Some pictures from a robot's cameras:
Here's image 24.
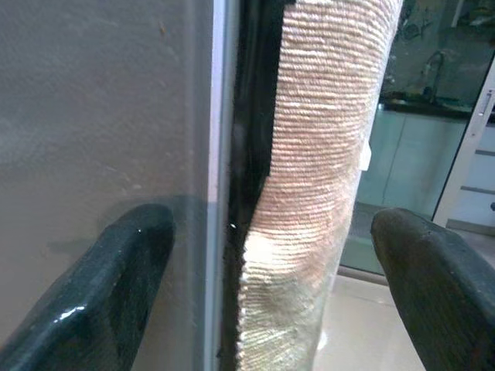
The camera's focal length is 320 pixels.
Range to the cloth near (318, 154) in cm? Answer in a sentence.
I'd say 8.4 centimeters.
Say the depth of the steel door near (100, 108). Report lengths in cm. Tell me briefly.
9.0 centimeters from the camera.
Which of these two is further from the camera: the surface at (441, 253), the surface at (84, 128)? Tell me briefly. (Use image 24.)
The surface at (84, 128), by depth.
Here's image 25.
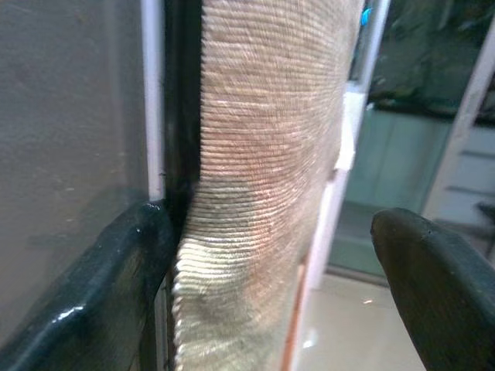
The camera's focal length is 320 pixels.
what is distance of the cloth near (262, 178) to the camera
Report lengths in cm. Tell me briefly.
Estimated at 10.1 centimeters.
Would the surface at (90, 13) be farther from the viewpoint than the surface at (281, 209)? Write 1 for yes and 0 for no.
0
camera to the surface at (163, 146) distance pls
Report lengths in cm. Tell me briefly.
8.4 centimeters.
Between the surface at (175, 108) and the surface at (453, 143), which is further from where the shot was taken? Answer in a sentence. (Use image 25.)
That would be the surface at (453, 143).
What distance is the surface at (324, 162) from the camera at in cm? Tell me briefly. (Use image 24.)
Somewhere near 8.6 centimeters.
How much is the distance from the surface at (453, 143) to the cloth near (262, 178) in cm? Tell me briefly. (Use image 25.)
About 116.7 centimeters.
